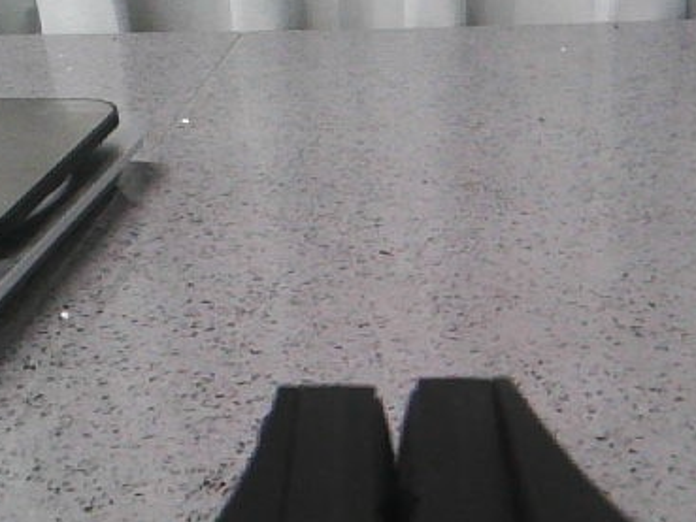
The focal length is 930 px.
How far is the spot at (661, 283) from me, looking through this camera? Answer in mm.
Roughly 331 mm
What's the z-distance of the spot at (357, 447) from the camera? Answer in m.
Roughly 0.093 m
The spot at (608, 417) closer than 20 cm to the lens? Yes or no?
No
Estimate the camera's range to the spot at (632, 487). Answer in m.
Roughly 0.242 m
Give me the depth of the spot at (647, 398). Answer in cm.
Roughly 27.4 cm
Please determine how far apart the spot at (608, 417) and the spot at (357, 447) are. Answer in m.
Roughly 0.190 m
